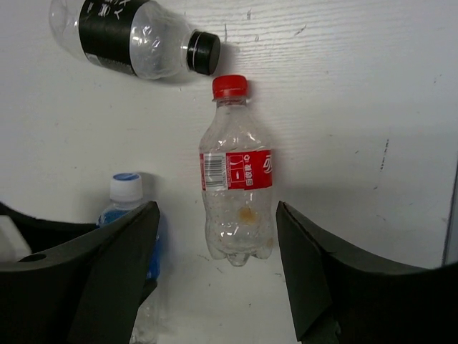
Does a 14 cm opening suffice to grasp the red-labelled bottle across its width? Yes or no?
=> yes
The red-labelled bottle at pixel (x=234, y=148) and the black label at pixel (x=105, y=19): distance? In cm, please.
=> Approximately 13.6 cm.
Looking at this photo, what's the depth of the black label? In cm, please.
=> I'd say 20.6 cm.
